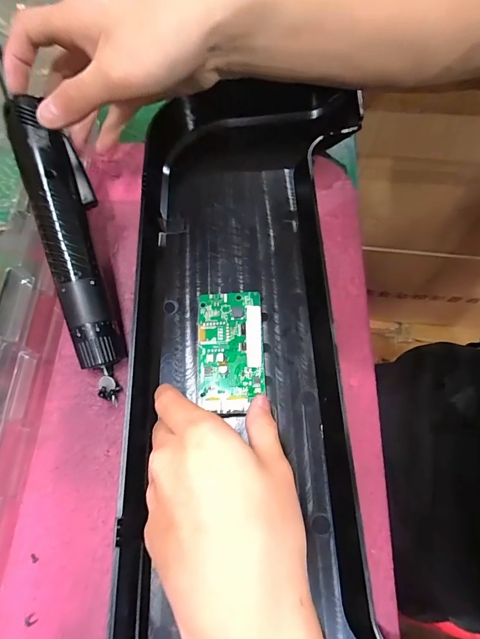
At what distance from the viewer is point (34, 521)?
0.787 ft

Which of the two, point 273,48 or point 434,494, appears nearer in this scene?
point 273,48

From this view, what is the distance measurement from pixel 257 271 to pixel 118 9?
0.588 feet

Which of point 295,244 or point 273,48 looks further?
point 295,244

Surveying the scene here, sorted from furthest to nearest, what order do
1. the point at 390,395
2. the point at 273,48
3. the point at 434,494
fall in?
the point at 390,395 > the point at 434,494 > the point at 273,48

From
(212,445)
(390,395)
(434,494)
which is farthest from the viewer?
(390,395)

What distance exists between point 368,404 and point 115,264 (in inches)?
9.36

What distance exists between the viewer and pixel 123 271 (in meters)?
0.328

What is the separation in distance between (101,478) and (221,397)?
0.100 metres

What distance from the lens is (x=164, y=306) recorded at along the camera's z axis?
30.4 centimetres

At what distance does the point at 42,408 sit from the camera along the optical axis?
276 millimetres

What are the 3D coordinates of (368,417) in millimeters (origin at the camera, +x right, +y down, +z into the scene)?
(89, 69, 258)

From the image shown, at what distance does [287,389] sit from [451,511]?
0.232 meters

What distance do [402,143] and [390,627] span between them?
481 mm

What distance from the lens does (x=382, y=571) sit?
0.711 ft

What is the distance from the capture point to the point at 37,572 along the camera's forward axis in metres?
0.225

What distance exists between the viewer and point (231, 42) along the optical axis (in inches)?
9.53

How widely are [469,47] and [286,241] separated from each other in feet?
0.582

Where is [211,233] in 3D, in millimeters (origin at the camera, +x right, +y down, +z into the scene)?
(-25, -73, 330)

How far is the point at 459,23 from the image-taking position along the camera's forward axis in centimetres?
28.0

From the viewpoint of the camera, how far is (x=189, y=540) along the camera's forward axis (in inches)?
5.93

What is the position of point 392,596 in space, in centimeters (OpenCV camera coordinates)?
(9.0, 16.4, 21.1)
